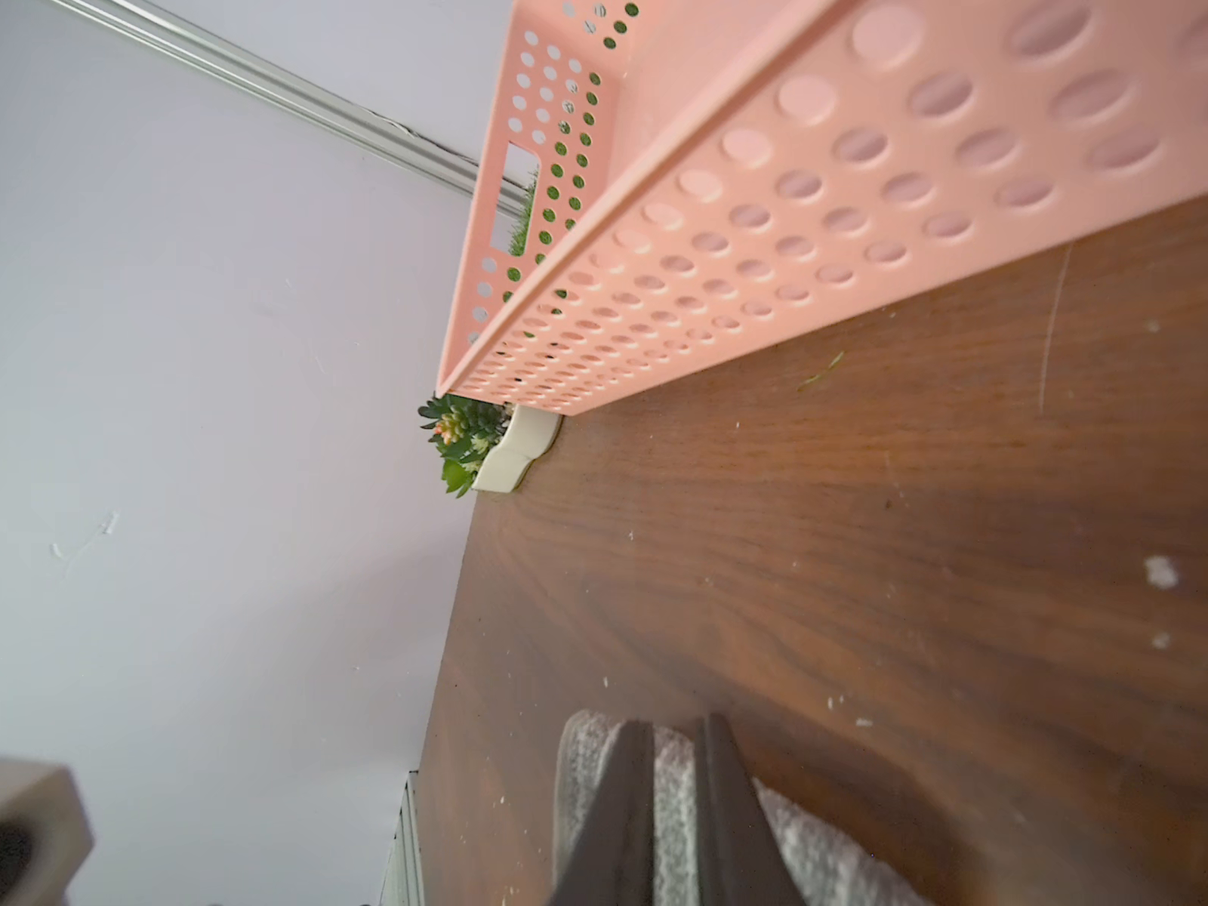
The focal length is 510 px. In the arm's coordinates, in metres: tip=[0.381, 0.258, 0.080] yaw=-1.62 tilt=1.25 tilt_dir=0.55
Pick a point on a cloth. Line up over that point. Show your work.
Cloth: pixel (839, 876)
Where the gripper would land: (883, 738)
Gap right in the image ≈ -0.005 m
Gap up in the image ≈ -0.024 m
Image right, in the arm's axes = (cos(yaw), sin(yaw)) = (cos(-1.62), sin(-1.62)) = (-0.049, -0.999)
Image up, in the arm's axes = (-sin(yaw), cos(yaw)) = (0.999, -0.049)
Move = gap right · image right + gap up · image up = -0.005 · (-0.049, -0.999) + (-0.024) · (0.999, -0.049) = (-0.024, 0.006) m
New position = tip + move = (0.381, 0.258) + (-0.024, 0.006) = (0.357, 0.264) m
Distance to move = √((-0.024)² + 0.006²) = 0.025 m
Lined up already (within 0.02 m)? 0.025 ≥ 0.02, so no
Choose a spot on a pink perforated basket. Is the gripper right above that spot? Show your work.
Pink perforated basket: pixel (798, 158)
Where the gripper would land: (883, 738)
Gap right in the image ≈ 0.050 m, ignoring height (the point only appears left of the landing spot because of the viewpoint)
Gap up in the image ≈ 0.094 m
Image right, in the arm's axes = (cos(yaw), sin(yaw)) = (cos(-1.62), sin(-1.62)) = (-0.049, -0.999)
Image up, in the arm's axes = (-sin(yaw), cos(yaw)) = (0.999, -0.049)
Move = gap right · image right + gap up · image up = 0.050 · (-0.049, -0.999) + 0.094 · (0.999, -0.049) = (0.091, -0.055) m
New position = tip + move = (0.381, 0.258) + (0.091, -0.055) = (0.472, 0.203) m
Distance to move = √(0.091² + (-0.055)²) = 0.106 m
Lined up (within 0.02 m)? 0.106 ≥ 0.02, so no
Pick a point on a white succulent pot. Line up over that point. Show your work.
White succulent pot: pixel (531, 432)
Where the gripper would land: (883, 738)
Gap right in the image ≈ -0.254 m
Gap up in the image ≈ 0.186 m
Image right, in the arm's axes = (cos(yaw), sin(yaw)) = (cos(-1.62), sin(-1.62)) = (-0.049, -0.999)
Image up, in the arm's axes = (-sin(yaw), cos(yaw)) = (0.999, -0.049)
Move = gap right · image right + gap up · image up = -0.254 · (-0.049, -0.999) + 0.186 · (0.999, -0.049) = (0.198, 0.245) m
New position = tip + move = (0.381, 0.258) + (0.198, 0.245) = (0.579, 0.503) m
Distance to move = √(0.198² + 0.245²) = 0.315 m
Lined up already (within 0.02 m)? 0.315 ≥ 0.02, so no
